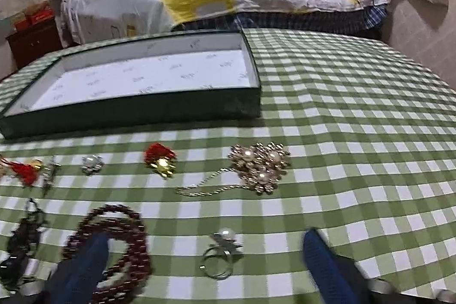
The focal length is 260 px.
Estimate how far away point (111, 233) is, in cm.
16.8
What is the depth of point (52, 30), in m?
1.74
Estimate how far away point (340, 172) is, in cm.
19.5
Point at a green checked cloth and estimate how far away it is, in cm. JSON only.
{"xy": [409, 185], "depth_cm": 17.4}
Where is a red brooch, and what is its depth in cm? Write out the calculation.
Location: (160, 158)
Edge pixels: (146, 149), (175, 169)
Apparent size = √((175 − 146)² + (169 − 149)²) = 35 px
Physical size ≈ 2.9 cm
Distance from the camera = focal length × physical size / apparent size = 260 × 2.9 / 35 = 21.5 cm
